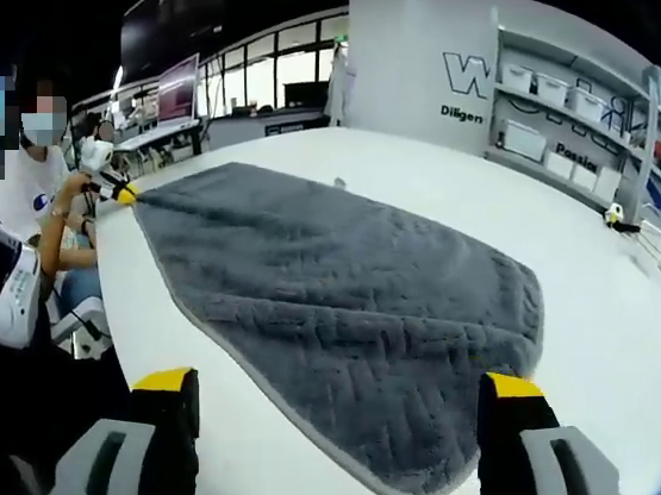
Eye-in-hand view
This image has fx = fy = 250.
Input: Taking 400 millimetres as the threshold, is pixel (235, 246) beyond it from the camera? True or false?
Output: false
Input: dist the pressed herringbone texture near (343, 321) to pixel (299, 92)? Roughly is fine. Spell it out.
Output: four thousand three hundred twenty-nine millimetres
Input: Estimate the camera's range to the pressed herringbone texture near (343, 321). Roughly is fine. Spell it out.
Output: one hundred eighty-nine millimetres
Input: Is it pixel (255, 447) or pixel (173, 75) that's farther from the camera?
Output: pixel (173, 75)
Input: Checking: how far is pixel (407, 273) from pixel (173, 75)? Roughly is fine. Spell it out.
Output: one thousand forty millimetres
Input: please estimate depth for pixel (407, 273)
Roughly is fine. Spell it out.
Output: two hundred forty-seven millimetres
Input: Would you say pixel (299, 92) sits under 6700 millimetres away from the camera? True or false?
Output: true
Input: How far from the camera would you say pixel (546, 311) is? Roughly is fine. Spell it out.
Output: two hundred two millimetres
